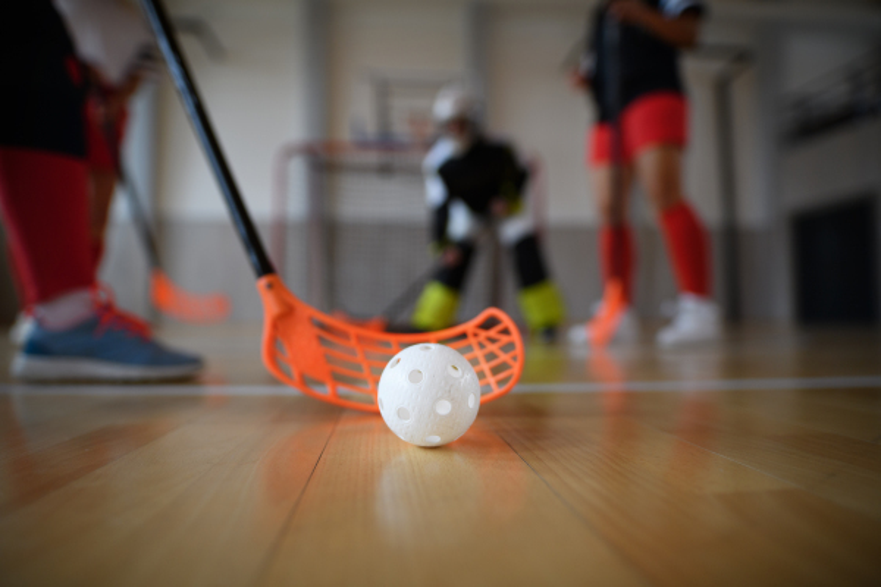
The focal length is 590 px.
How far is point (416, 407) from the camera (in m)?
0.515
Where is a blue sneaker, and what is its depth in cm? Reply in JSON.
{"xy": [100, 352], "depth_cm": 83.3}
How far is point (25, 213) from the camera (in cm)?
78.6
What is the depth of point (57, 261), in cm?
81.0
